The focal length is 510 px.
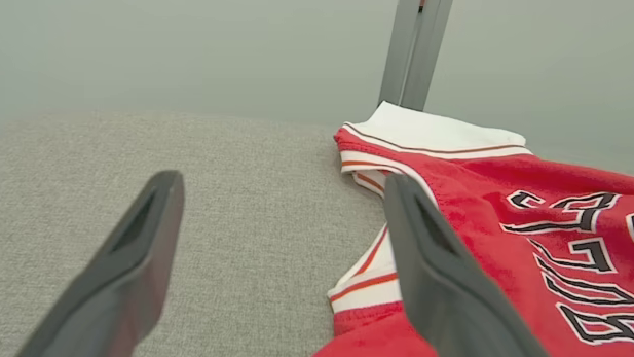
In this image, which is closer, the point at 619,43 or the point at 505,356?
the point at 505,356

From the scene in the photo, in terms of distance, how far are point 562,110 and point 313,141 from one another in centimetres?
53.8

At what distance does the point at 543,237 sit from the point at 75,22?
0.681 m

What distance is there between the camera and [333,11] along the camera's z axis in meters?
0.724

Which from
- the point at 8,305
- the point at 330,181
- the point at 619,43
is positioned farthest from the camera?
the point at 619,43

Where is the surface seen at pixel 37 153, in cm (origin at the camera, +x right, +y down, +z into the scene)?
(-22.5, -2.0, 38.4)

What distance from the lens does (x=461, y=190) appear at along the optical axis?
13.46 inches

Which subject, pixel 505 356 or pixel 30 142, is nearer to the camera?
pixel 505 356

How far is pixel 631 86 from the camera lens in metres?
0.801

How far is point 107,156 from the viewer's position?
383 mm

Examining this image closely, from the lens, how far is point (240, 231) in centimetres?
31.8

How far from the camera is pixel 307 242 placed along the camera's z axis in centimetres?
31.7

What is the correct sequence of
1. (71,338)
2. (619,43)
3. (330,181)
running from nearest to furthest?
(71,338) → (330,181) → (619,43)

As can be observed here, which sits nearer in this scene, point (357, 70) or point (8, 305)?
point (8, 305)

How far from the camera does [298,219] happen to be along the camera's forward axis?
0.337 metres

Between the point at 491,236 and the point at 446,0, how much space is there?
507 millimetres

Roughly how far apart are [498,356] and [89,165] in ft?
1.187

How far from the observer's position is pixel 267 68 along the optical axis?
76.3 cm

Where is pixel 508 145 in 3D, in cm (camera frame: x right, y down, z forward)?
(15.6, -2.8, 43.2)

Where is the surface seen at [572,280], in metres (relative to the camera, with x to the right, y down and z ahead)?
(0.152, 0.060, 0.317)

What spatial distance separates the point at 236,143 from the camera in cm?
42.3

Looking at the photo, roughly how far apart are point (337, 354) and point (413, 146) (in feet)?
0.791

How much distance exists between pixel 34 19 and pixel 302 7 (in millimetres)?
400
